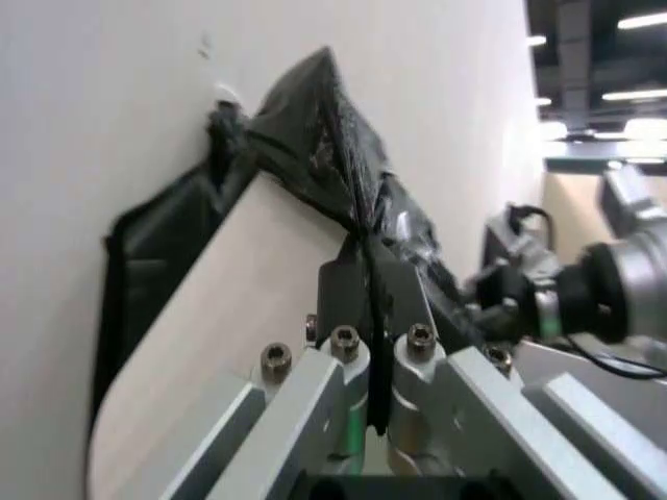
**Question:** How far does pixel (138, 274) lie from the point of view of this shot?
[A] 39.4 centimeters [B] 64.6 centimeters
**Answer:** A

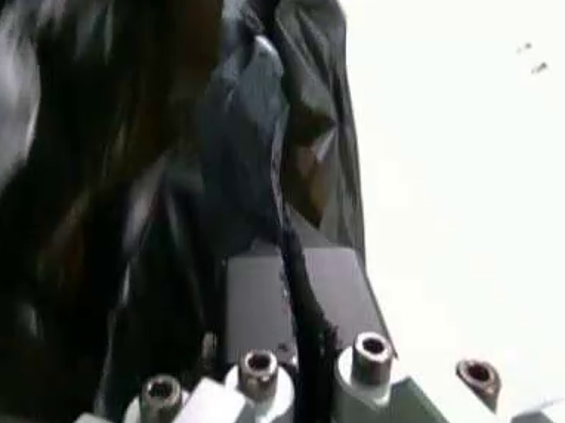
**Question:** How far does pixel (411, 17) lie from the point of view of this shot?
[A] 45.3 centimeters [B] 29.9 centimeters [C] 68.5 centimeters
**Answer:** C

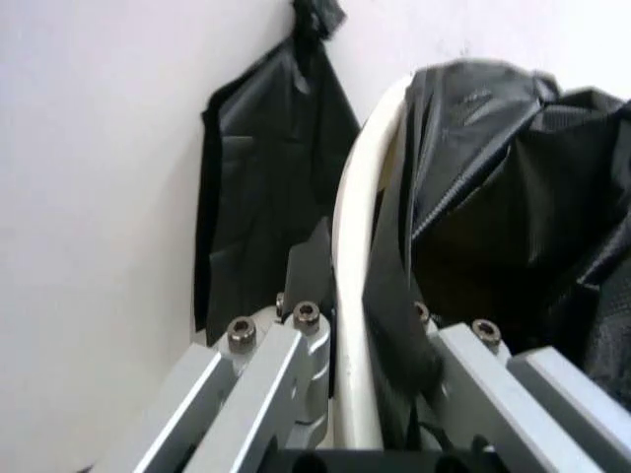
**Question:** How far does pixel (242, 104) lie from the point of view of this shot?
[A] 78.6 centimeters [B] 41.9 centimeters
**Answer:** B

